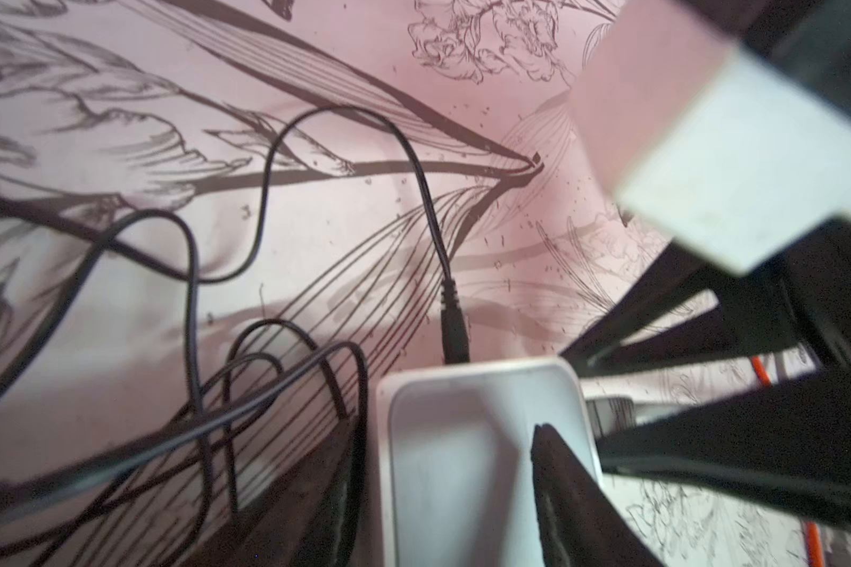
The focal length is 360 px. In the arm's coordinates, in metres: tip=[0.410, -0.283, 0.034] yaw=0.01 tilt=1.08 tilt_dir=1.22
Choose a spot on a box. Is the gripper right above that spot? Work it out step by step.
Box: pixel (441, 409)
Going straight down, the gripper lands at: (443, 447)
Gap right in the image ≈ -0.003 m
Gap up in the image ≈ 0.008 m
Image right, in the arm's axes = (cos(yaw), sin(yaw)) = (cos(0.01), sin(0.01)) = (1.000, 0.010)
Image up, in the arm's axes = (-sin(yaw), cos(yaw)) = (-0.010, 1.000)
Move = gap right × image right + gap up × image up = -0.003 × (1.000, 0.010) + 0.008 × (-0.010, 1.000) = (-0.003, 0.008) m
Goal = tip + move = (0.410, -0.283) + (-0.003, 0.008) = (0.407, -0.275) m
Length of the move = √((-0.003)² + 0.008²) = 0.009 m
Lined up (within 0.02 m)? 0.009 < 0.02, so yes
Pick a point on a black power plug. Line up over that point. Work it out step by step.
Black power plug: pixel (454, 332)
Going straight down, the gripper lands at: (443, 447)
Gap right in the image ≈ 0.014 m
Gap up in the image ≈ 0.035 m
Image right, in the arm's axes = (cos(yaw), sin(yaw)) = (cos(0.01), sin(0.01)) = (1.000, 0.010)
Image up, in the arm's axes = (-sin(yaw), cos(yaw)) = (-0.010, 1.000)
Move = gap right × image right + gap up × image up = 0.014 × (1.000, 0.010) + 0.035 × (-0.010, 1.000) = (0.014, 0.035) m
Goal = tip + move = (0.410, -0.283) + (0.014, 0.035) = (0.424, -0.248) m
Length of the move = √(0.014² + 0.035²) = 0.038 m
Lined up to begin with (within 0.02 m)? 0.038 ≥ 0.02, so no
